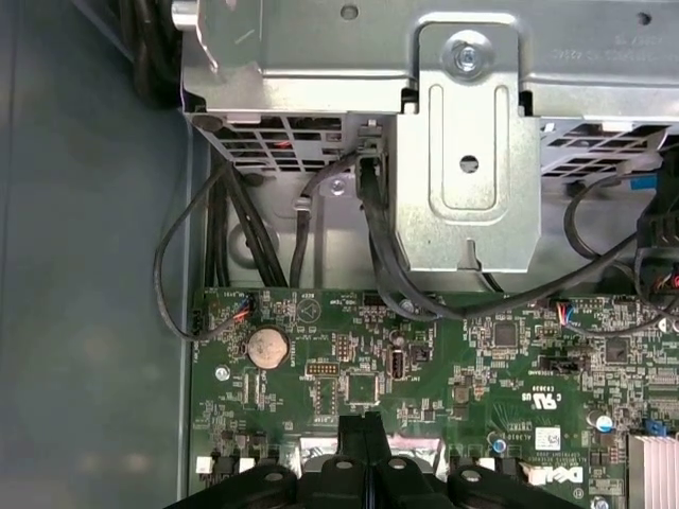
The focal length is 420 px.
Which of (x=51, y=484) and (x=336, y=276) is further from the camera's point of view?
(x=336, y=276)

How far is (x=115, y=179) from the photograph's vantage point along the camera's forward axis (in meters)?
0.146

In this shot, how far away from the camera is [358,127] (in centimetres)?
15.6

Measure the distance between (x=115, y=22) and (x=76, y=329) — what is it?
0.330ft

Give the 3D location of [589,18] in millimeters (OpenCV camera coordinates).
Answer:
(85, -81, 141)

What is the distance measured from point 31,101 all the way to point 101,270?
0.180ft

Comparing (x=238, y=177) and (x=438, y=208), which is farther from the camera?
(x=238, y=177)

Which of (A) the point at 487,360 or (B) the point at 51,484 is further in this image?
(A) the point at 487,360

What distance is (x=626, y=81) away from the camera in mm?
141

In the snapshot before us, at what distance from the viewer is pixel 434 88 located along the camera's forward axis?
0.140m

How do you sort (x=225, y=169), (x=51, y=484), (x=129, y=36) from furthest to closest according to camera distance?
(x=225, y=169) > (x=129, y=36) > (x=51, y=484)

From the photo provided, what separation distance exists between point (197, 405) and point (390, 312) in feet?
0.364

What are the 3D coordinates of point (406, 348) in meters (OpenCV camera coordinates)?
(0.036, 0.046, 0.218)

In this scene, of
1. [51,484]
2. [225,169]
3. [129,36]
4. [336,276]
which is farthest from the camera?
[336,276]

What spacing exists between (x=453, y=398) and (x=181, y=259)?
6.08 inches

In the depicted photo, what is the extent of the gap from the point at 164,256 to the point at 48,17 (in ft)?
0.326

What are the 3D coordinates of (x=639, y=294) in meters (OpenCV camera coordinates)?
(0.153, 0.018, 0.211)

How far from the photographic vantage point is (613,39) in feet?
0.461

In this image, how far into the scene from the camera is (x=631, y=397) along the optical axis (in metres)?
0.215

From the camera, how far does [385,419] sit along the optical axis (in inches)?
8.50

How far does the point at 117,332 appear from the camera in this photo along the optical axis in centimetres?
15.0

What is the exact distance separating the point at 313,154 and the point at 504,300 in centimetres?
11.8

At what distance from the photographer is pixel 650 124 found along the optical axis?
147 mm
